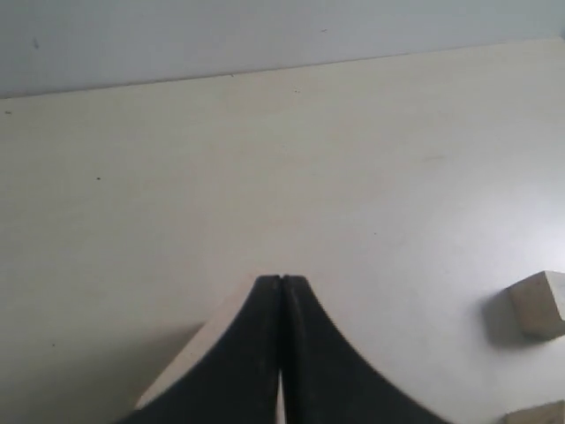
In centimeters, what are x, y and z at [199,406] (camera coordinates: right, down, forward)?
(-1.1, 3.0, 6.1)

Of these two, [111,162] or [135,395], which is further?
[111,162]

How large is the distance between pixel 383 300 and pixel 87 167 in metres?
0.227

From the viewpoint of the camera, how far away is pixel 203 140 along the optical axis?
1.122ft

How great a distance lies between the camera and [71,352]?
232 mm

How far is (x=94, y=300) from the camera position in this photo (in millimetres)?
250

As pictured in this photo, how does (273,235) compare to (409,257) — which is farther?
(409,257)

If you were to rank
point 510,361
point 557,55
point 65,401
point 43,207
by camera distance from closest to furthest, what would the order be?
point 65,401
point 43,207
point 510,361
point 557,55

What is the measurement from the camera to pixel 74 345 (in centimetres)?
23.4

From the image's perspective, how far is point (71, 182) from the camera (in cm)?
28.5

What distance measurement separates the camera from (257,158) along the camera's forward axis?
0.350 m

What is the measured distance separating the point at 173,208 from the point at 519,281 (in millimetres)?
298

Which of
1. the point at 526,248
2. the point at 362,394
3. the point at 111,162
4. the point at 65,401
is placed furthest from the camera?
the point at 526,248

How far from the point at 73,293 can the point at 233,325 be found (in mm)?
195

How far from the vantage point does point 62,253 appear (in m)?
0.259

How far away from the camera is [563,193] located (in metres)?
0.475

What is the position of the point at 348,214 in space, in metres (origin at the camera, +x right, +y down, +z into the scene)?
(0.055, 0.018, 0.352)

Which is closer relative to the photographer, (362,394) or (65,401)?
(362,394)

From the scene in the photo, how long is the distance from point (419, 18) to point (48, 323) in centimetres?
43.8

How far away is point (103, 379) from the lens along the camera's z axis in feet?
0.757

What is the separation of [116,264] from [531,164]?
1.448ft

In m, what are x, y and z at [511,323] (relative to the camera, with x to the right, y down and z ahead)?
(0.184, 0.105, 0.350)

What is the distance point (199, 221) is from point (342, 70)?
24.7 cm
